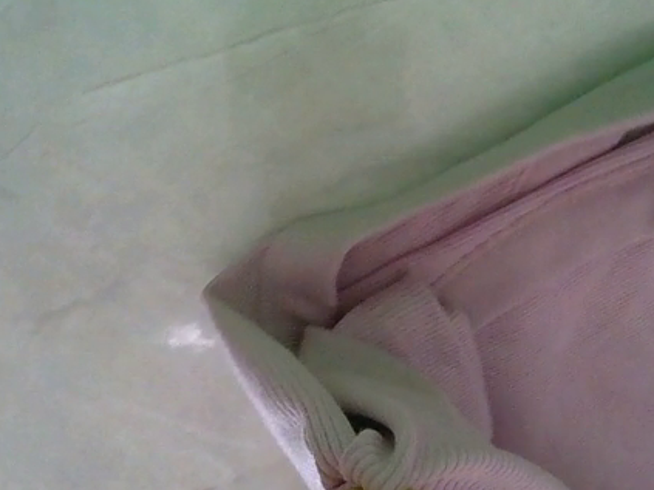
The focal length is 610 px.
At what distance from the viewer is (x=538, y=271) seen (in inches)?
7.67

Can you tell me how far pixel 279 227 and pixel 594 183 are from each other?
0.325ft

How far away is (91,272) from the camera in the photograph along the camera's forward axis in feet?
0.641

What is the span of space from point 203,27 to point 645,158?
0.134m

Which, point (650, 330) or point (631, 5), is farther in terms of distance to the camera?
point (650, 330)

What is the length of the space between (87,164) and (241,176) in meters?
0.044

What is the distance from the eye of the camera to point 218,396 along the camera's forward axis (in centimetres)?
21.7

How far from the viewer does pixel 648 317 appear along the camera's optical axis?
208 mm

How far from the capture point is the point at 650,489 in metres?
0.241

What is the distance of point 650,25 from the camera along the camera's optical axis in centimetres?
16.7

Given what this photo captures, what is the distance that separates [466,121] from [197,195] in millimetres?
82

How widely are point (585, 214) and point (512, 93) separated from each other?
0.152 feet

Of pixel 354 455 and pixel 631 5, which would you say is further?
pixel 631 5

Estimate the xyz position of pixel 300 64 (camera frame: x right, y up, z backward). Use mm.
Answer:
(-7, 49, -170)

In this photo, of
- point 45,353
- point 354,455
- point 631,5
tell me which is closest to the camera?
point 354,455

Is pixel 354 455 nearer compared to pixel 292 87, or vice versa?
pixel 354 455

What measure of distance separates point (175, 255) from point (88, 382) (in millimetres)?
59

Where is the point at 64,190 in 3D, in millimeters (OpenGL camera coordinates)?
(-76, 15, -184)

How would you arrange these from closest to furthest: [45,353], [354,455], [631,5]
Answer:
[354,455], [631,5], [45,353]

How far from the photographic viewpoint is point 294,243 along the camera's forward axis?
0.183 meters

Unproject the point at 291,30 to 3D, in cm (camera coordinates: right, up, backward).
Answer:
(-0.9, 5.7, -16.7)

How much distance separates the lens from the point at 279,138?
17.9 centimetres

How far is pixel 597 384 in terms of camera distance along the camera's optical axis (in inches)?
8.62
